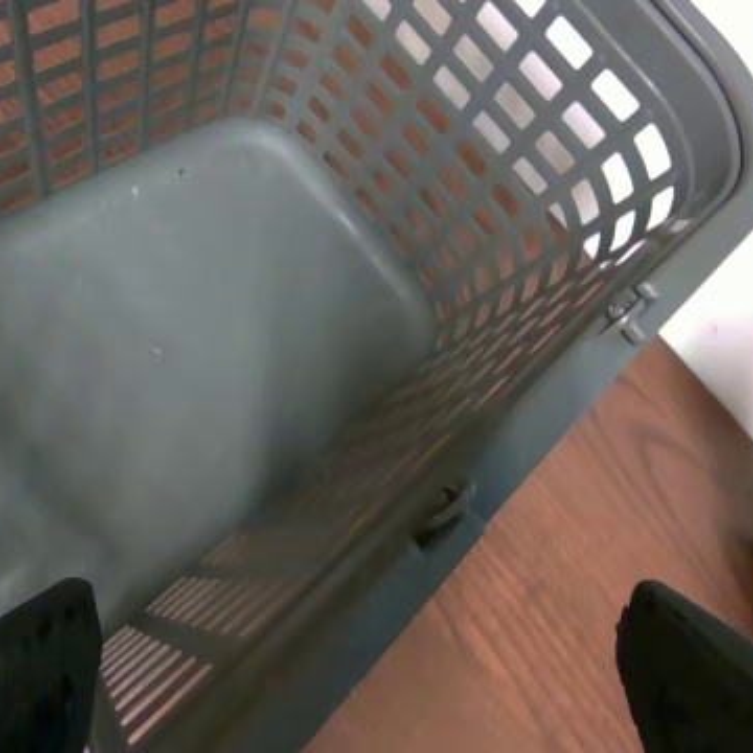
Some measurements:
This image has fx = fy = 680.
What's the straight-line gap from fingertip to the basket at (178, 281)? about 0.383 meters
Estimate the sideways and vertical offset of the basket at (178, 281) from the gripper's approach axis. 0.116 meters left and 0.068 meters down
